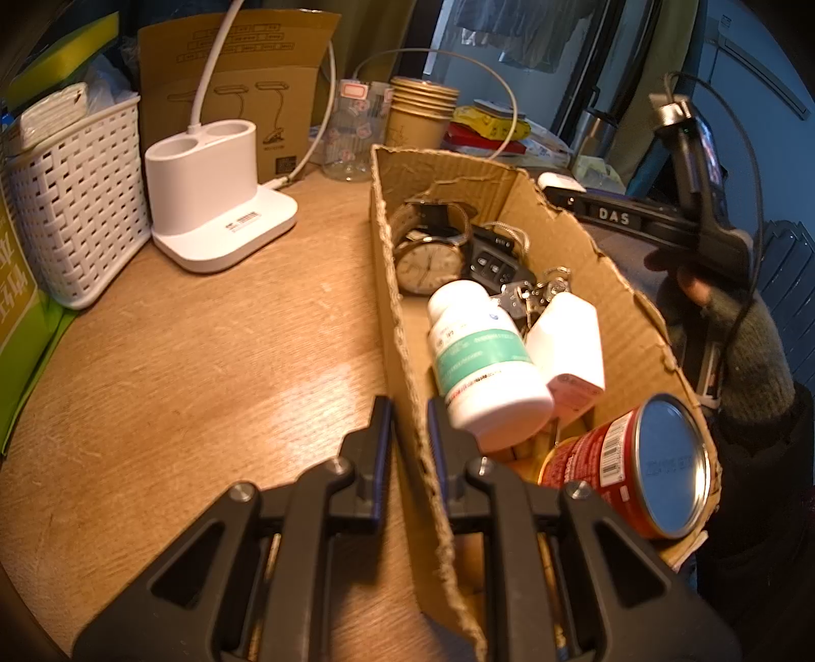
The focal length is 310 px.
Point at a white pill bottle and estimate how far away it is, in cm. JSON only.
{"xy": [496, 394], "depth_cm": 10.5}
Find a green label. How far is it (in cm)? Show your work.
Position in the image: (479, 350)
Opposite edges: (437, 372), (521, 340)
Size in pixels = sqrt((521 - 437)^2 + (372 - 340)^2) = 90 px
True size: about 3.7 cm
Distance = focal length * true size / size in pixels = 310 * 3.7 / 90 = 12.7 cm
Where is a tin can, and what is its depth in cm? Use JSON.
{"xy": [646, 461], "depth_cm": 7.1}
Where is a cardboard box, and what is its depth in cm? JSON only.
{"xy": [264, 79], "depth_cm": 17.6}
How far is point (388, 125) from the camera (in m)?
0.278
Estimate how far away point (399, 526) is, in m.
0.109
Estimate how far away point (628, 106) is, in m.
0.724
